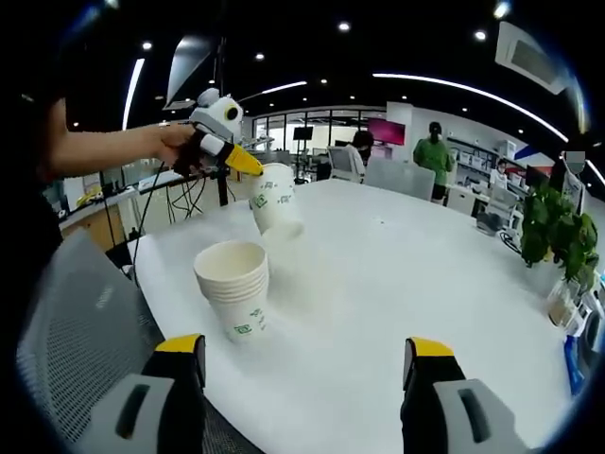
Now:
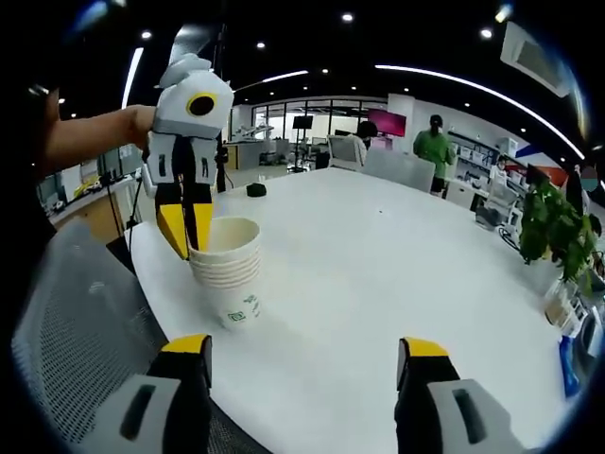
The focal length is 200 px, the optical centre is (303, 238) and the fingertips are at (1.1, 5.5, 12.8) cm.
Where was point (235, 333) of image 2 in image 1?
[242, 345]
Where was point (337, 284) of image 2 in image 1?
[340, 294]
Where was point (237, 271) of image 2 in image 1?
[243, 286]
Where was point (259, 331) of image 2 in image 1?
[265, 343]
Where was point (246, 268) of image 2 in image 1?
[251, 283]
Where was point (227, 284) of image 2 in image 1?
[233, 298]
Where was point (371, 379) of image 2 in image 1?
[374, 384]
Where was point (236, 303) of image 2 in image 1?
[243, 316]
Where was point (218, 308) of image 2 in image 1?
[225, 322]
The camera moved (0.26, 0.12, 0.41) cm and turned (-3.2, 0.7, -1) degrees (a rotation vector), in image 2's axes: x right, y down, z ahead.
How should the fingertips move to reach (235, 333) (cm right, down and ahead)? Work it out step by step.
In image 1: (242, 345)
Lens distortion: too large to triangulate
Depth by eye ≈ 20.7 cm
Right of the camera ≈ -8.0 cm
Down from the camera ≈ 11.2 cm
Offset = (right, down, depth) - fingertips = (-8.0, 11.2, 20.7) - (1.1, 5.5, 12.8) = (-9.1, 5.7, 7.9) cm
Would closing now pinch that exact spot? no
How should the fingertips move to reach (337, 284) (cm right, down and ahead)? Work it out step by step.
In image 1: (340, 294)
Lens distortion: small
With the camera's turn undone = (340, 294) rotated by (3.2, -0.7, 1) degrees = (336, 283)
Parallax in x = 336 - 337 = -1 px, too small to triangulate
Depth by eye ≈ 29.4 cm
Right of the camera ≈ 5.0 cm
Down from the camera ≈ 7.0 cm
Offset = (right, down, depth) - fingertips = (5.0, 7.0, 29.4) - (1.1, 5.5, 12.8) = (3.9, 1.5, 16.6) cm
Would closing now pinch that exact spot? no
